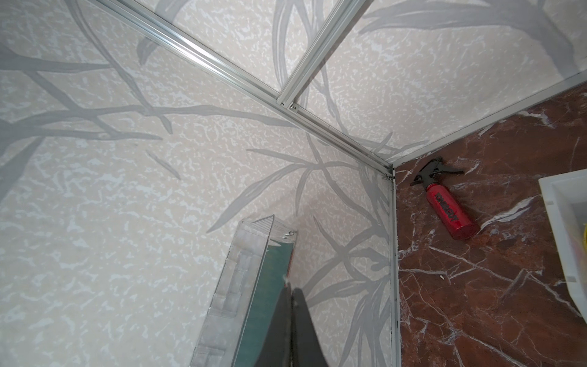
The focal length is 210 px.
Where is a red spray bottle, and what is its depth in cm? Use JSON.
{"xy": [463, 228], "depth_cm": 38.2}
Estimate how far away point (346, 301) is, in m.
0.486
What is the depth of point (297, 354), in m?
0.060
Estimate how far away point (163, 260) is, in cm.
34.1
